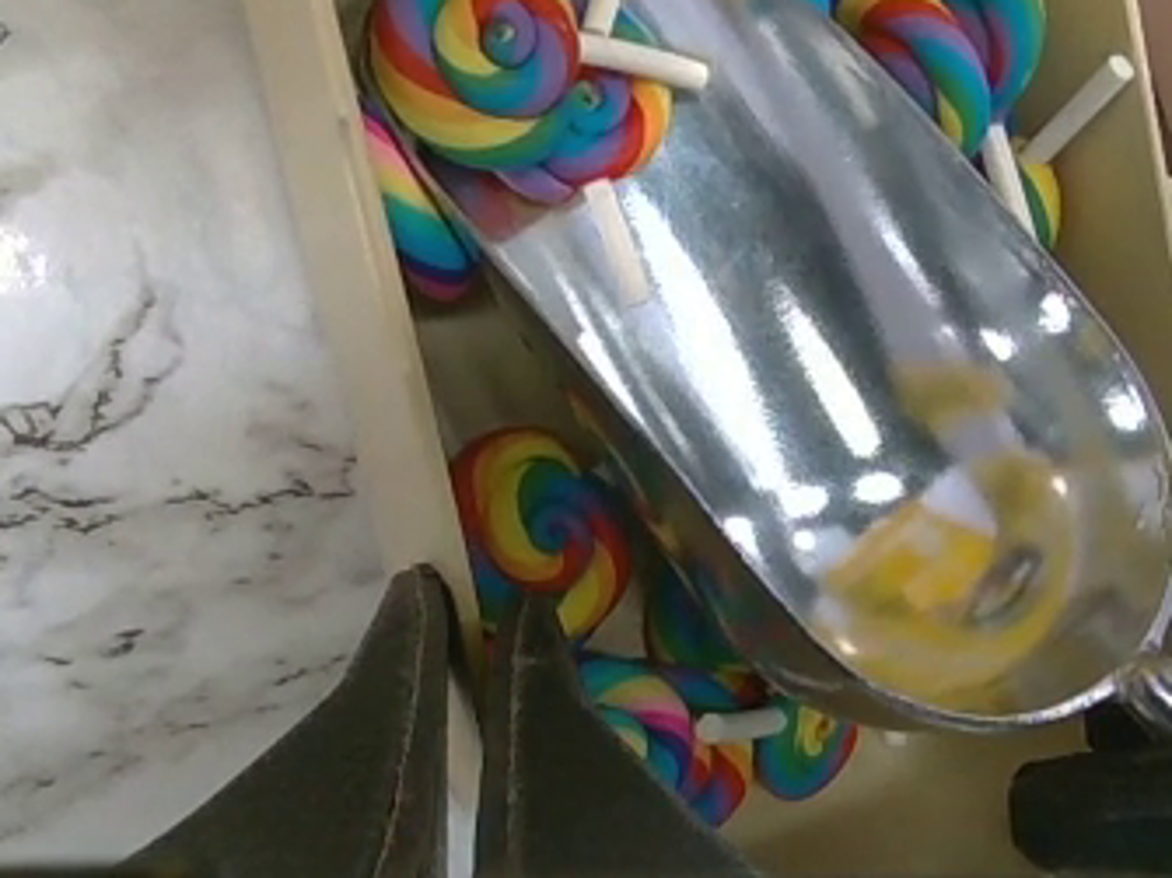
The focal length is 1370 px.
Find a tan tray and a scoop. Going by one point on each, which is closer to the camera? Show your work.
Tan tray: at (911, 778), depth ≈ 18.4 cm
Scoop: at (904, 463), depth ≈ 14.5 cm
Comparison: 14.5 < 18.4
Closer: scoop
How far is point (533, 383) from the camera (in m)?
0.166
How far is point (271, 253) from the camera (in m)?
0.175
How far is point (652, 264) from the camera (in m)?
0.141
